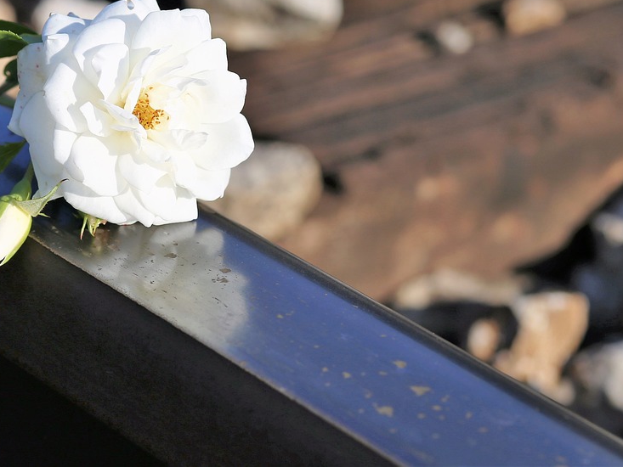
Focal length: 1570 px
Question: Checking: how far is the flower on rail at pixel (x=99, y=119) from my camera right now?
A: 708 millimetres
B: 420 millimetres
C: 250 millimetres
Answer: B

Question: Camera-to-rose petal at pixel (x=42, y=141) range?
A: 107 millimetres
B: 54 millimetres
C: 427 millimetres
D: 214 millimetres
Answer: C

